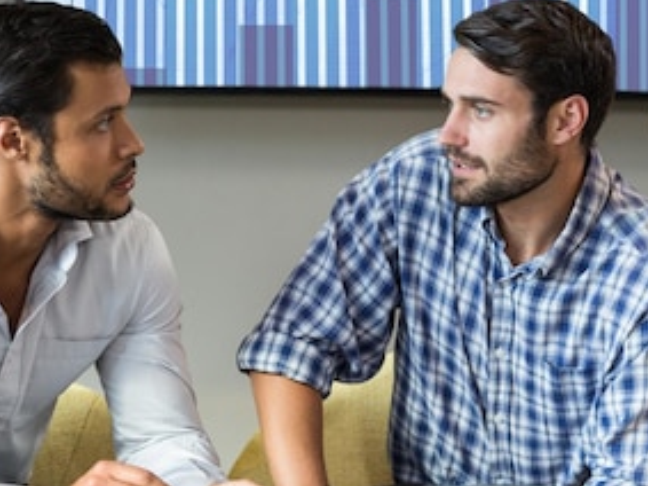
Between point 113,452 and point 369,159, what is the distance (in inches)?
31.4

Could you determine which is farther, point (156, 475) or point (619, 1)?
point (619, 1)

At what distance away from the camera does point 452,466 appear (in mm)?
2887

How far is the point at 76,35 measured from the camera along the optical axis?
8.90 feet

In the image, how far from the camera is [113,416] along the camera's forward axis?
288 centimetres

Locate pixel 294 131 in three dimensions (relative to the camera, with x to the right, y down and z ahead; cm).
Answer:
(-5, -20, 354)

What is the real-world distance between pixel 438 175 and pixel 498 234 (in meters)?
0.13

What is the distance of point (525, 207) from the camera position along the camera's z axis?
9.34 feet

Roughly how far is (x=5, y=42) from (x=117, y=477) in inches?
25.7

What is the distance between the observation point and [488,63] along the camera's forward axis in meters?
2.82

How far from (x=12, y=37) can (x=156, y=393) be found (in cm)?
56

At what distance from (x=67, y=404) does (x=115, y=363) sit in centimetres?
27

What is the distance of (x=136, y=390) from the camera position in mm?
2835

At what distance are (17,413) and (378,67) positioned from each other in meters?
1.07

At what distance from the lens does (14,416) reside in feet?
9.08

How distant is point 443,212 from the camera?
288cm

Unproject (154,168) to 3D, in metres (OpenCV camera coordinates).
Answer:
(-0.31, -0.14, 3.53)

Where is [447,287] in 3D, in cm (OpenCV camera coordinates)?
(18, 7, 287)

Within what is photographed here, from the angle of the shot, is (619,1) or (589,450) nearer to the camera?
(589,450)

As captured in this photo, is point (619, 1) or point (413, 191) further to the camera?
point (619, 1)

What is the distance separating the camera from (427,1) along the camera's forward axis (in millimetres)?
3491
